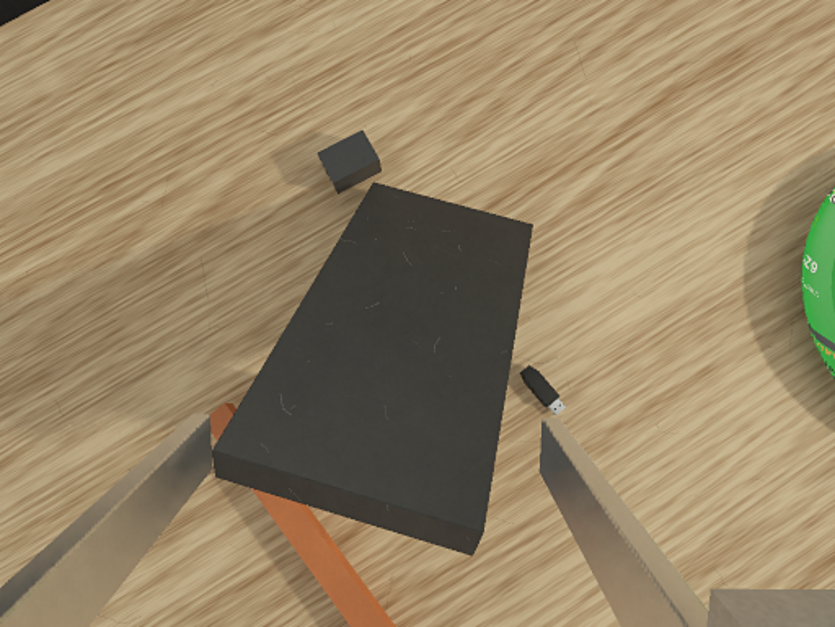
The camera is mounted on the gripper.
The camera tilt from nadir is 10 deg.
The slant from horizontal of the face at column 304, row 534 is 0 deg.
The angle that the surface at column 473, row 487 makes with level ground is 38 deg.
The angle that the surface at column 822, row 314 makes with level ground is 19 deg.
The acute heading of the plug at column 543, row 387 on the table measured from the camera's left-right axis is 51 deg.
